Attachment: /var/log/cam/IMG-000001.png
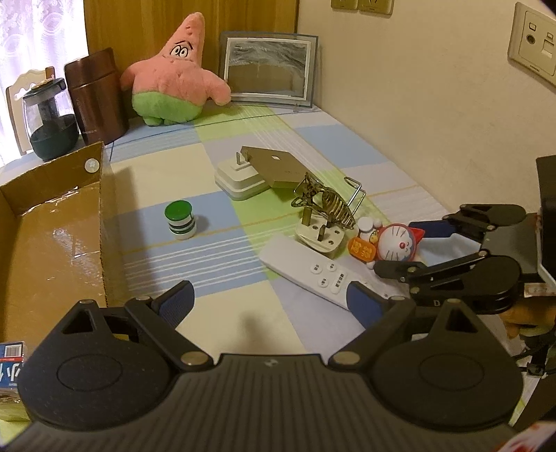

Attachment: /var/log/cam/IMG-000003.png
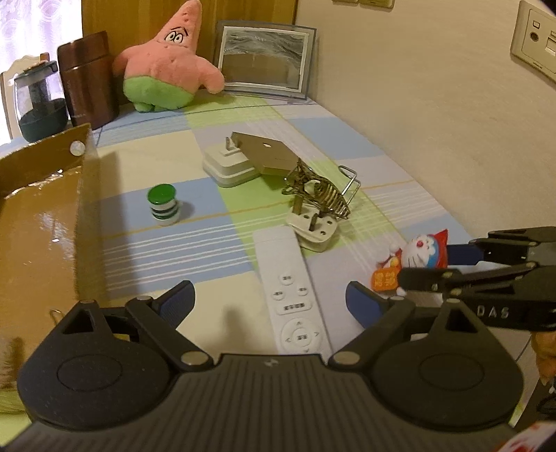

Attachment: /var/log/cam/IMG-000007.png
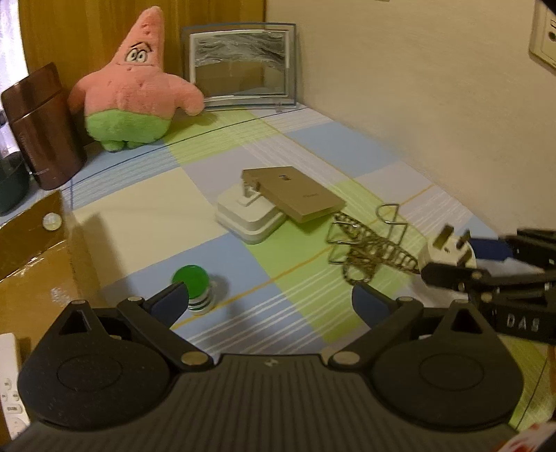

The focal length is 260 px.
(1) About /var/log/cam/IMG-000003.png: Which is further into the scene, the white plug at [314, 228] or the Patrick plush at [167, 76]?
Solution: the Patrick plush
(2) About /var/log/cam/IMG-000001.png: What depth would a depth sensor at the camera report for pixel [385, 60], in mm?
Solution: about 350 millimetres
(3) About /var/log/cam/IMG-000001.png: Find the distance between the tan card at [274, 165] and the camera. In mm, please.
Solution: about 333 millimetres
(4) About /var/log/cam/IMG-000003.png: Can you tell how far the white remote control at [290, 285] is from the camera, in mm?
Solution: about 206 millimetres
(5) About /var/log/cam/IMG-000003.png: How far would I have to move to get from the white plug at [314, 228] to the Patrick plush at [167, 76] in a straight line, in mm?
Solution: about 380 millimetres
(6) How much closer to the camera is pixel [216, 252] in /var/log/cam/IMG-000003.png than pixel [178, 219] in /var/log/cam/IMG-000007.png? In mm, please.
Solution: 36 millimetres
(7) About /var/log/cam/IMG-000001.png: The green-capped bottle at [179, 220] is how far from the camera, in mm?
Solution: about 259 millimetres
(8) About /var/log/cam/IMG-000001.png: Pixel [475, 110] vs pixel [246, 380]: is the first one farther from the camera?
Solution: yes
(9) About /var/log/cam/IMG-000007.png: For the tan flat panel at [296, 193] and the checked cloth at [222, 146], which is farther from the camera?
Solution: the checked cloth
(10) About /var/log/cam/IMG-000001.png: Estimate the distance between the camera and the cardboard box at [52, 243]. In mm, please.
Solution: about 251 millimetres
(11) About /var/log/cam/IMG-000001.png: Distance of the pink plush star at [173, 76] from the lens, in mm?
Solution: about 400 millimetres
